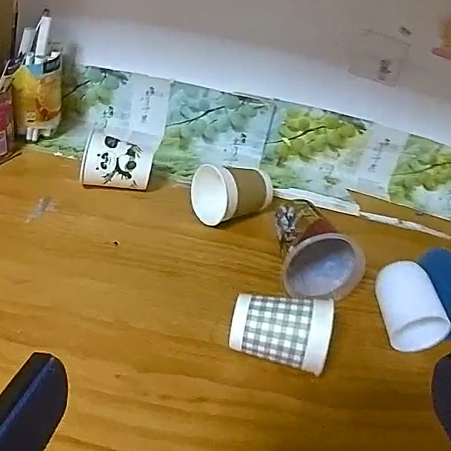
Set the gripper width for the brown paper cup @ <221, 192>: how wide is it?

6.2 centimetres

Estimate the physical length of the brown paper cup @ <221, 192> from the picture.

9.9 centimetres

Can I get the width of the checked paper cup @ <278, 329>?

5.7 centimetres

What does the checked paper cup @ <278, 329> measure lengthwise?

8.5 centimetres

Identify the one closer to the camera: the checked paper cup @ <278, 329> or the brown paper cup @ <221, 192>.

the checked paper cup

